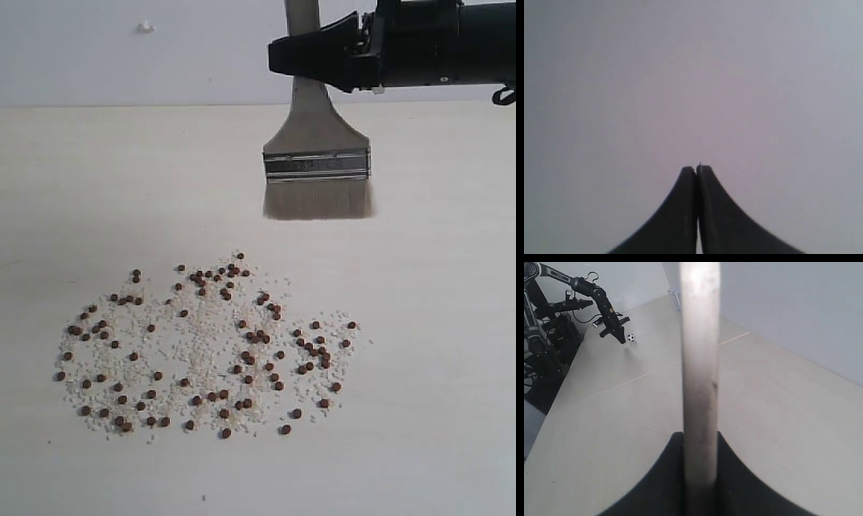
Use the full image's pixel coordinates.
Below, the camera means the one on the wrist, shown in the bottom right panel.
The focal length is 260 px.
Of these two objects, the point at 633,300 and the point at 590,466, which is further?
the point at 633,300

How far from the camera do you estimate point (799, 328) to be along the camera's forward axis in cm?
58.9

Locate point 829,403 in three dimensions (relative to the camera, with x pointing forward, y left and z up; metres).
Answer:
(0.463, -0.241, -0.043)

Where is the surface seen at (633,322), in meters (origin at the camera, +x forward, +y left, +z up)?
(1.515, 0.340, 0.328)

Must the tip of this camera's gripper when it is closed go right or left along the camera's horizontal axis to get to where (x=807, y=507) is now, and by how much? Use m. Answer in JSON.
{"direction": "right", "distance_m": 0.139}

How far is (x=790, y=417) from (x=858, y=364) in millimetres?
150

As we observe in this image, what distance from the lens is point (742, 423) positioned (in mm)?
490

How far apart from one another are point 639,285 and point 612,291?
19.4 cm

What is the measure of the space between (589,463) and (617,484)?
0.111 metres

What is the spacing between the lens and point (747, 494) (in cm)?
7.1

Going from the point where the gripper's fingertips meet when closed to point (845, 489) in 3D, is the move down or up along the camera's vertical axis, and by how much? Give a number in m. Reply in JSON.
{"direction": "down", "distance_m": 0.103}

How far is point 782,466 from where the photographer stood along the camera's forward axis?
38.4cm

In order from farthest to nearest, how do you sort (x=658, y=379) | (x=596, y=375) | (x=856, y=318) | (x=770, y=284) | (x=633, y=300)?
(x=633, y=300) > (x=596, y=375) > (x=658, y=379) > (x=770, y=284) > (x=856, y=318)

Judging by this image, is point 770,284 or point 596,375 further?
point 596,375

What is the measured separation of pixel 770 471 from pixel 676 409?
27.4 centimetres

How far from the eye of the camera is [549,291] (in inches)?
66.49

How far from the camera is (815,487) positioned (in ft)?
1.119

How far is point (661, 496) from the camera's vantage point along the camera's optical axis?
0.233 ft

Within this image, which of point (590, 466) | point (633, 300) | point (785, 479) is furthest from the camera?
point (633, 300)

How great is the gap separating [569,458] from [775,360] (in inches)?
20.76

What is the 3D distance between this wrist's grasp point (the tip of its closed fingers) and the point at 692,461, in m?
0.039

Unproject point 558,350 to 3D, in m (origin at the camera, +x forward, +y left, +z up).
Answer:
(1.460, 0.742, 0.158)

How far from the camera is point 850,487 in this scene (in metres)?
0.327

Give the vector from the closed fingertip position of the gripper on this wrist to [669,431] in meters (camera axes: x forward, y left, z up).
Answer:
(0.422, 0.051, -0.074)

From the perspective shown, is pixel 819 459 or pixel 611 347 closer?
pixel 819 459

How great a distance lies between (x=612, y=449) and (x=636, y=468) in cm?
9.9

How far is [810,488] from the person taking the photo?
34.2 cm
